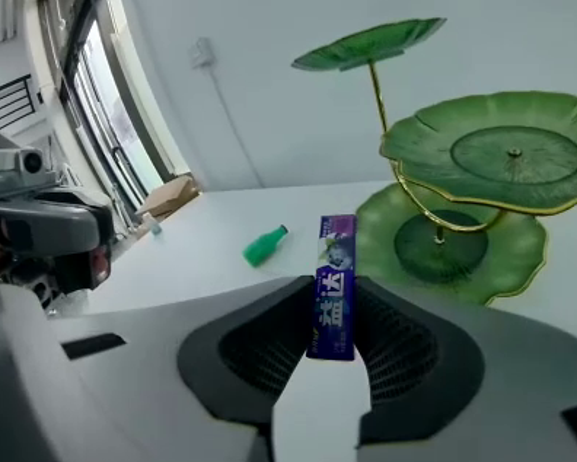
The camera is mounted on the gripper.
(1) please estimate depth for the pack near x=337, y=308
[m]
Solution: 0.112
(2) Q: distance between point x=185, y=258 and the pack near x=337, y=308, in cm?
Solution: 54.0
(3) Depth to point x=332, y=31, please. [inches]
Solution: 15.1
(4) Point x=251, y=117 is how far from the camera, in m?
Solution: 0.680
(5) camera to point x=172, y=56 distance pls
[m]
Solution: 0.652
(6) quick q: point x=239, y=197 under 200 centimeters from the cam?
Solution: yep
